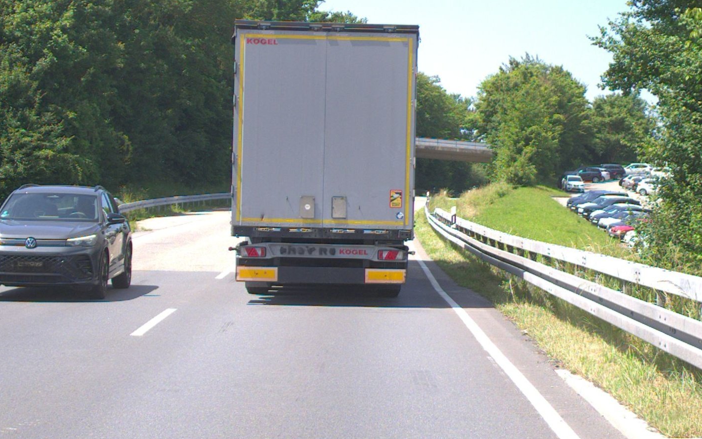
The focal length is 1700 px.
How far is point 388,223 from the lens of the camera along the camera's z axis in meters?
22.9

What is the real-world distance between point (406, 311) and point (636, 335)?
6.97 m

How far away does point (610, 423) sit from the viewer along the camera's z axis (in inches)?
450

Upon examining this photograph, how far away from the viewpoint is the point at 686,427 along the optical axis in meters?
10.1

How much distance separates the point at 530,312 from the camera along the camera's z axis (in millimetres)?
21861

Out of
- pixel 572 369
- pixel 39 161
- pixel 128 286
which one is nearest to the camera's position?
pixel 572 369

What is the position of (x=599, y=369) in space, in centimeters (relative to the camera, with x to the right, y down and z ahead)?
(206, 124, 1406)

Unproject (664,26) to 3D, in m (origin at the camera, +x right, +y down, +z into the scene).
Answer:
(6.19, -3.78, 33.51)

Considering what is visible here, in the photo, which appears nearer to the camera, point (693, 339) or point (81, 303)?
point (693, 339)

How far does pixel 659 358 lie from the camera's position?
14.1 m

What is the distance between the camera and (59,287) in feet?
84.6

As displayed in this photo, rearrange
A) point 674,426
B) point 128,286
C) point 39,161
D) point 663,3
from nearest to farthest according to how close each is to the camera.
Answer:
point 674,426 < point 128,286 < point 663,3 < point 39,161

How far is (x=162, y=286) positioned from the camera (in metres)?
26.3

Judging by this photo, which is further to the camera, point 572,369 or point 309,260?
point 309,260

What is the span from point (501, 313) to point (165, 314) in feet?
14.5

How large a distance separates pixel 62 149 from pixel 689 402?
59.8 m

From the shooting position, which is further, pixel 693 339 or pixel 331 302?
pixel 331 302

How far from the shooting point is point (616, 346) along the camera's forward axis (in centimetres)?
1562

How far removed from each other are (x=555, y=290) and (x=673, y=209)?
5404 millimetres

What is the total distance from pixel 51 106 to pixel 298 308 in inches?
1939

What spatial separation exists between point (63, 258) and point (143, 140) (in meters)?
49.9

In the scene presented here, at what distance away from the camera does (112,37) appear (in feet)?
253

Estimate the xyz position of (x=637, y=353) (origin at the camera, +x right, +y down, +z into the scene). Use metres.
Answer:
(2.56, 1.19, 15.15)
